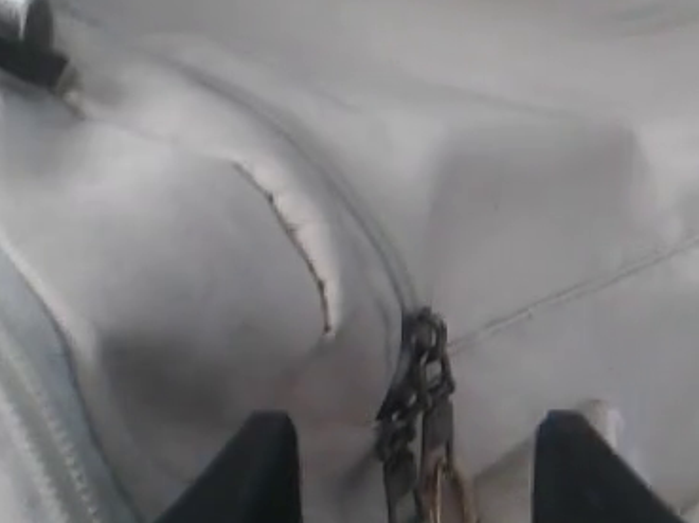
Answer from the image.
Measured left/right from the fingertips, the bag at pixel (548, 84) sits 0.04 m right.
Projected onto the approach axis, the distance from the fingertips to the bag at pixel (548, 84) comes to 0.20 m.
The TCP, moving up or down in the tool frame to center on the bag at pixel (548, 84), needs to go 0.01 m up.
